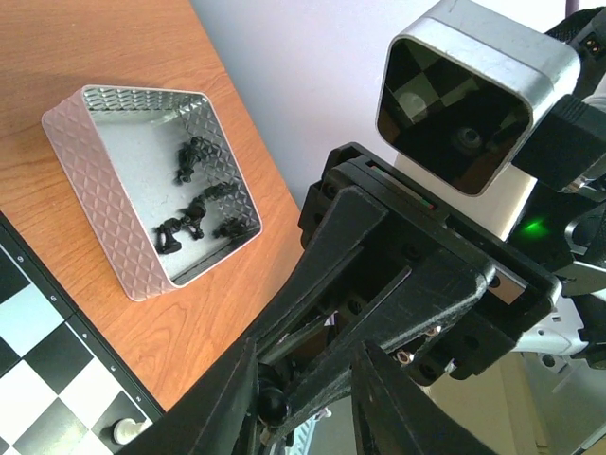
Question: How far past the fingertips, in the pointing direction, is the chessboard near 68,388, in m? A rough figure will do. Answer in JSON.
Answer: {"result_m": 0.10}

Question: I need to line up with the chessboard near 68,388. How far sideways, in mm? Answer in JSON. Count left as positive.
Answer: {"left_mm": 150}

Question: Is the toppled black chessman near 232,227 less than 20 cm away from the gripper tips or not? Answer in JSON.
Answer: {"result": false}

